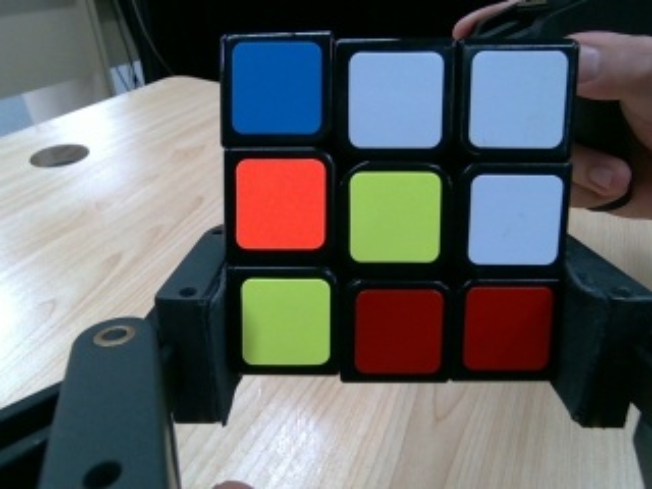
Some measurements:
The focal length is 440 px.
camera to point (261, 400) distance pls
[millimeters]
I'd estimate 211 mm.
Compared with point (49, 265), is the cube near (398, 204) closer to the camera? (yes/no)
Yes.
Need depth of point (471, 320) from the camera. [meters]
I'd say 0.079 m.
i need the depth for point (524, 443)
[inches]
Estimated at 7.7 in.
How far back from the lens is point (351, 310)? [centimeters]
It's about 8.0 cm away.
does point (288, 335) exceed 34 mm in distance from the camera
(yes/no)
Yes.
